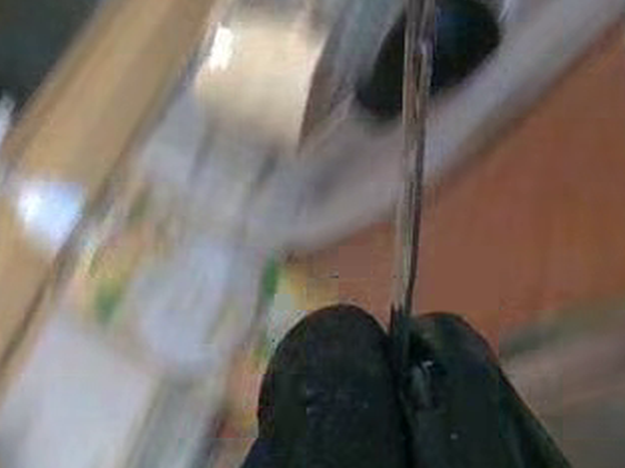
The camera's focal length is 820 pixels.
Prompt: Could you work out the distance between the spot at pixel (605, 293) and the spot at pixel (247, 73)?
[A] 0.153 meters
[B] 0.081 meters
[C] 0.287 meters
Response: C

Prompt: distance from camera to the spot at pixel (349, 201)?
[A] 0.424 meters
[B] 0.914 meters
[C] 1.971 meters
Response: A

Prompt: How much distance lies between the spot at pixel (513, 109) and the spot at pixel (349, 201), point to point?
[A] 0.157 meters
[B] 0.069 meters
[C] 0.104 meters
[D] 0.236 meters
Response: C

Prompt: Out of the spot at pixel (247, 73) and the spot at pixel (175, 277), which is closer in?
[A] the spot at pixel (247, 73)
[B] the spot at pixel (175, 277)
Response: B

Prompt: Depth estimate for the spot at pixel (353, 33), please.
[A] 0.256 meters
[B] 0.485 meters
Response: B

